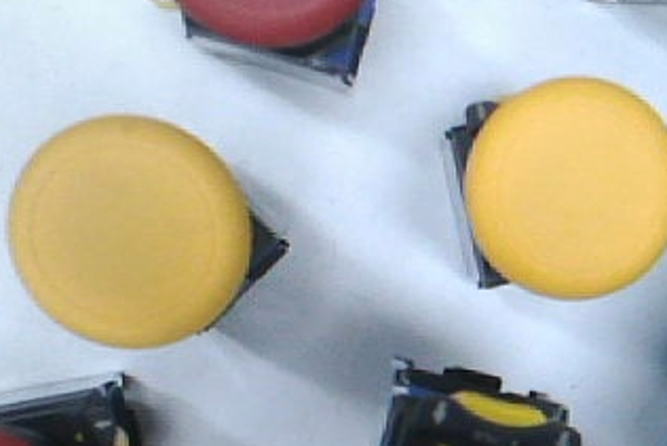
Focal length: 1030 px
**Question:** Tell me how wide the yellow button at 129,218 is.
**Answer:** The true width of the yellow button at 129,218 is 1.5 in.

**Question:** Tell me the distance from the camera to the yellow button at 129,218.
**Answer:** The distance from the camera to the yellow button at 129,218 comes out to 6.7 in.

